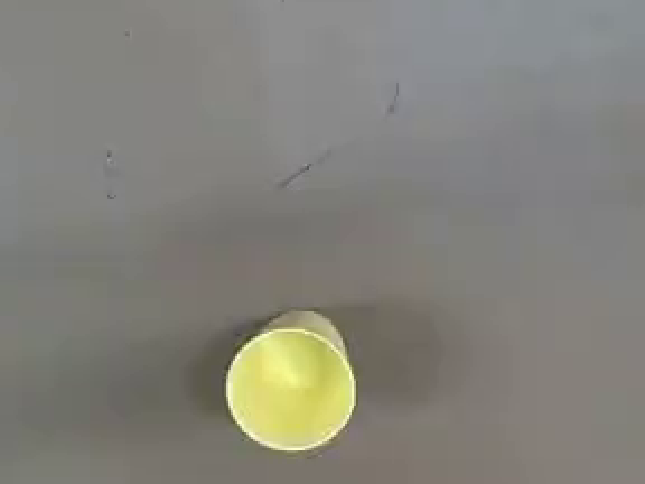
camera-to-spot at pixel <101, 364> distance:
613 mm
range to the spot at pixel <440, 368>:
597 mm
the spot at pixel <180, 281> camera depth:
598 mm
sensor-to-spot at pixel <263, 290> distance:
595 mm
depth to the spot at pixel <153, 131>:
581 mm
